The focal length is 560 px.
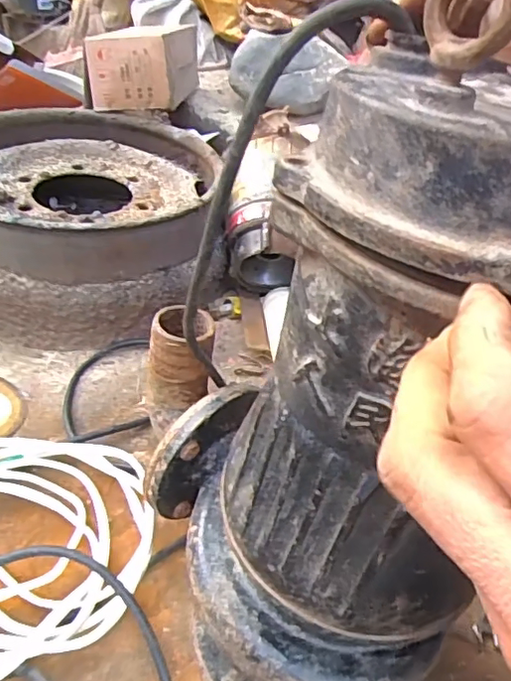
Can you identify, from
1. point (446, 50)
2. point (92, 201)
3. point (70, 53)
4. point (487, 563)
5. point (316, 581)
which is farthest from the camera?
point (70, 53)

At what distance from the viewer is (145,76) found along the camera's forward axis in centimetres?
87.0

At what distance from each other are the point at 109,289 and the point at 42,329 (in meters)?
0.09

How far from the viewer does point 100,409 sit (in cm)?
61.6

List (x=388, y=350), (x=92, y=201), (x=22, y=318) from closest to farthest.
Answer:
(x=388, y=350), (x=22, y=318), (x=92, y=201)

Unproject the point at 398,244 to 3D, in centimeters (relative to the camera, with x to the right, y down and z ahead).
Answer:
(4.6, -3.1, 18.4)

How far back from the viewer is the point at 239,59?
98.6 cm

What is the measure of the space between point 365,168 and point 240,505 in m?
0.20

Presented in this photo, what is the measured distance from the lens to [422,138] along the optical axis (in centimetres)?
17.2

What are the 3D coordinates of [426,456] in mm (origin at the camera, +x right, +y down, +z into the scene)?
(43, 29, 146)

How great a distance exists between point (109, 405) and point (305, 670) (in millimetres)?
369

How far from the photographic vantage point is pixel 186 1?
3.976 ft

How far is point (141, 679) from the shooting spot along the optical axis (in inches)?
16.35

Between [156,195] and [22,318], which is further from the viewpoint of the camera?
[156,195]

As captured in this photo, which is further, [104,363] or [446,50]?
[104,363]

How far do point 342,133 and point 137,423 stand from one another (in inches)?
17.94

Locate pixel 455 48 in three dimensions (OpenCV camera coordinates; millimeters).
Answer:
(59, -87, 166)

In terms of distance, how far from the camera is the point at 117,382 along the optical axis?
65.2cm

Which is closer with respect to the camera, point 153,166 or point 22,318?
point 22,318

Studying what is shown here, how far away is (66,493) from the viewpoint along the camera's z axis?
1.649 ft

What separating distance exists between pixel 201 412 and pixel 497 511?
0.30 meters

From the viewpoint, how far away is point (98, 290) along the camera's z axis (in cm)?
65.1

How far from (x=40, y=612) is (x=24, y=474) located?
0.12 metres
